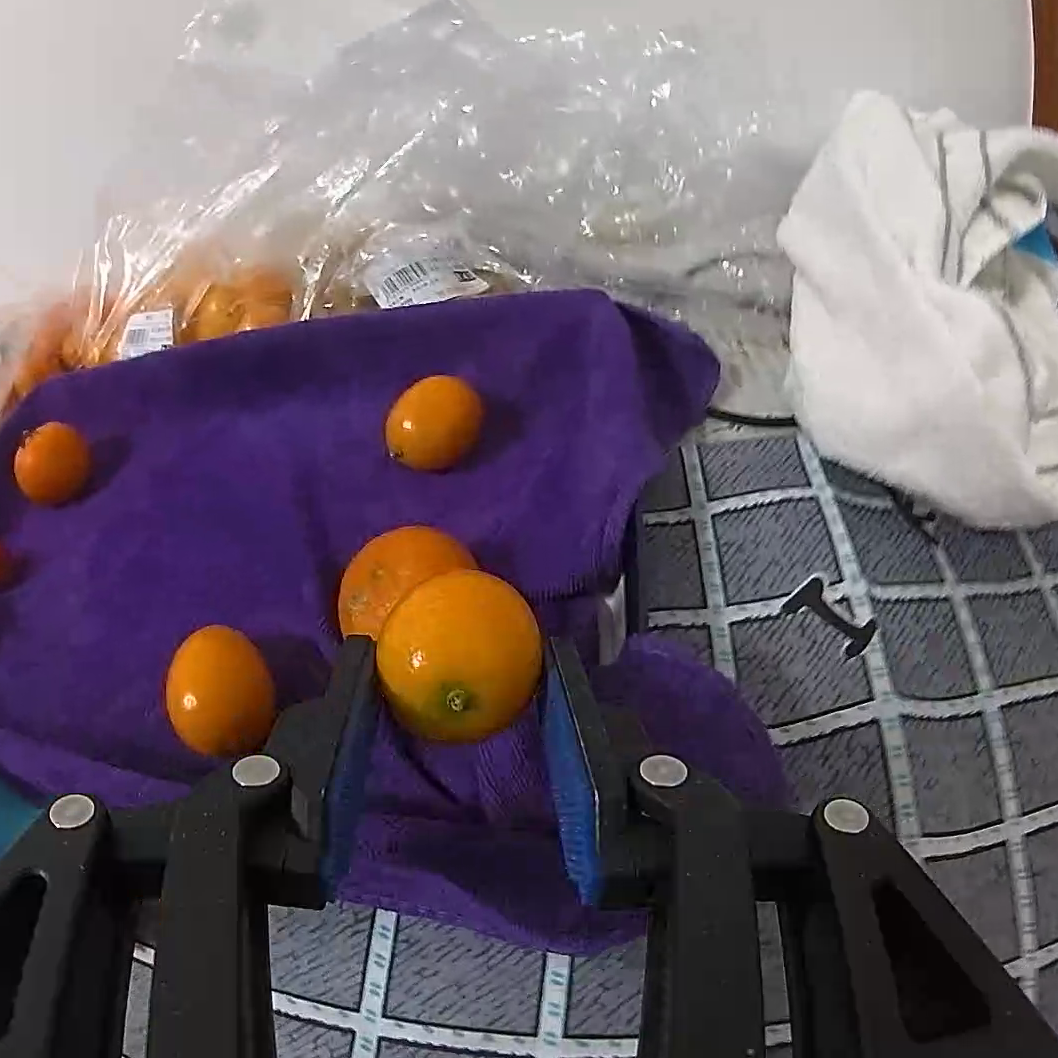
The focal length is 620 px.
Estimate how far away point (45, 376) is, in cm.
36.0
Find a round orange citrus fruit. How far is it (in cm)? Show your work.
Location: (399, 559)
Edges: (338, 614), (448, 536)
Span in the image = sqrt((448 - 338)**2 + (614 - 536)**2) = 135 px
Physical span ~ 3.6 cm
Distance from the camera = focal length * physical span / span in the image = 620 * 3.6 / 135 = 16.5 cm
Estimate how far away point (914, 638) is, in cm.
13.7
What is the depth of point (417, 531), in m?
0.162
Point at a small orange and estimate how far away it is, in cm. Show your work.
Location: (460, 645)
Edges: (422, 584), (496, 731)
Span in the image = sqrt((496 - 422)**2 + (731 - 584)**2) = 165 px
Physical span ~ 3.0 cm
Distance from the camera = focal length * physical span / span in the image = 620 * 3.0 / 165 = 11.3 cm
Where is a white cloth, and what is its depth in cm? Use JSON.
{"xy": [938, 369], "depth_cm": 13.5}
